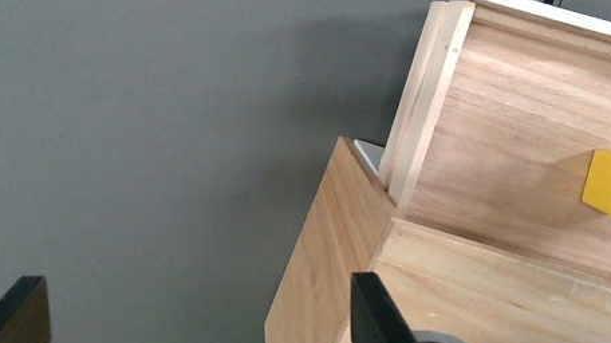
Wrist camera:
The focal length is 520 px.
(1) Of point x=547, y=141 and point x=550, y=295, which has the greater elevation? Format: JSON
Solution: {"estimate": "point x=550, y=295"}
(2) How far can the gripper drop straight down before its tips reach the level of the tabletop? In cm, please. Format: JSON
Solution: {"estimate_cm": 40.4}
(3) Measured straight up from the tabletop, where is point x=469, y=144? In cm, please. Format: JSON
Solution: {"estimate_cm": 11.4}
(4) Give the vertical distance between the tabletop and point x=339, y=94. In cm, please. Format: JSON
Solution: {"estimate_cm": 0.0}
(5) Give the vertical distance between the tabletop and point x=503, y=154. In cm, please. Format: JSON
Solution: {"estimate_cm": 11.4}
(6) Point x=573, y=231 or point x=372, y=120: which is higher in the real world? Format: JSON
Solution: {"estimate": "point x=573, y=231"}
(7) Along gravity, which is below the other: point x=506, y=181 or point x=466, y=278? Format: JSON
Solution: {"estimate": "point x=506, y=181"}
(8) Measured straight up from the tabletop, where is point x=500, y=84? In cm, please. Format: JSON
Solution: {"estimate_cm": 11.1}
